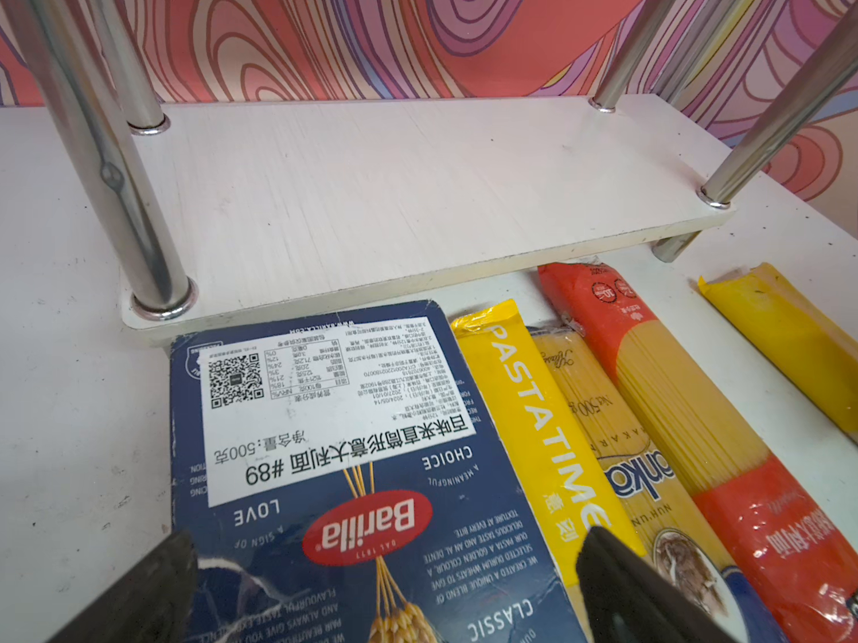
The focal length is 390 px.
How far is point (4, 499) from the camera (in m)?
0.198
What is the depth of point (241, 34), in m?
0.438
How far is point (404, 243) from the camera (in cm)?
25.7
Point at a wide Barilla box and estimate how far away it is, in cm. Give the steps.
Location: (349, 505)
Edge pixels: (173, 504), (522, 492)
Apparent size = √((522 - 173)² + (504 - 492)²) = 349 px
Real size ≈ 14.2 cm
Distance = focal length × real size / apparent size = 390 × 14.2 / 349 = 15.9 cm
